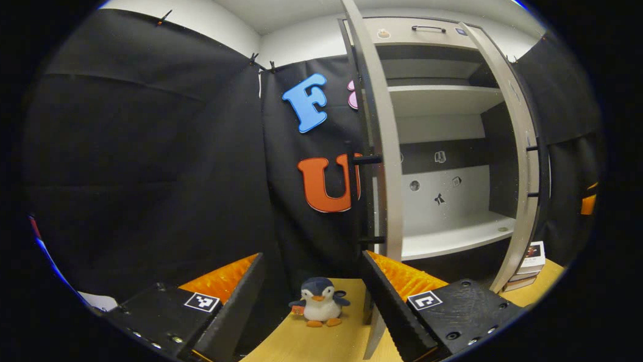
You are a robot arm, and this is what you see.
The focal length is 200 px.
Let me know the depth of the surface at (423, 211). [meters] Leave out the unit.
0.616
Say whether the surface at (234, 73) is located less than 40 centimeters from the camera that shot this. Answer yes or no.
no
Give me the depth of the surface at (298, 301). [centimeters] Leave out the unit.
56.2
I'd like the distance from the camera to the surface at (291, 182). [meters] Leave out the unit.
1.045
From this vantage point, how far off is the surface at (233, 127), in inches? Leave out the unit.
32.8
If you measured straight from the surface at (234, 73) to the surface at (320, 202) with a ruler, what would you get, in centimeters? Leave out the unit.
91.8
